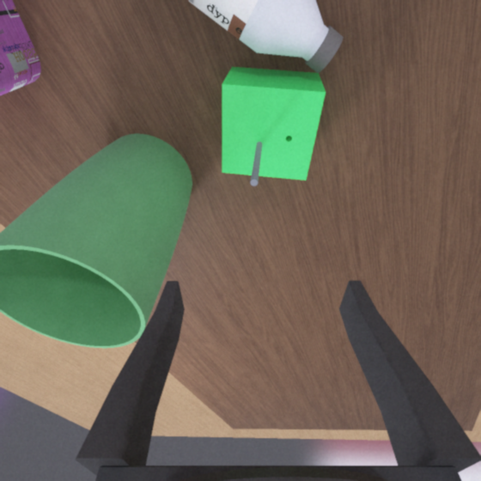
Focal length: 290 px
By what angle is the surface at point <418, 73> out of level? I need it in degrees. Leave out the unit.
0
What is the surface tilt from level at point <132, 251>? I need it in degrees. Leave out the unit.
89
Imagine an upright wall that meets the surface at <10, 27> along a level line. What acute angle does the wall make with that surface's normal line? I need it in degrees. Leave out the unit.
90
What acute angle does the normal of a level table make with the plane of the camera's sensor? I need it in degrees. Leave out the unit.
47
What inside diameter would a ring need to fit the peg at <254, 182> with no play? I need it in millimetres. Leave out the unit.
6
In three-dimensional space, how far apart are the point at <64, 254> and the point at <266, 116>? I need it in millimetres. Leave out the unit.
187
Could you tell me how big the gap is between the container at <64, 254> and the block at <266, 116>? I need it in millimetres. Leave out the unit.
55
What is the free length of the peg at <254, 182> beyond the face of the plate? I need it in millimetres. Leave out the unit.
67
